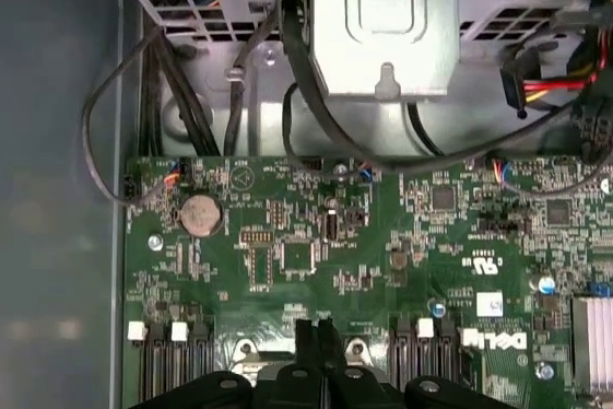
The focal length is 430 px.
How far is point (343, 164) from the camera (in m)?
0.224
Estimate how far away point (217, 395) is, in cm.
10.4
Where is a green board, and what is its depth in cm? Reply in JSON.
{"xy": [291, 244], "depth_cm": 22.3}
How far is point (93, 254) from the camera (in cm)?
19.7
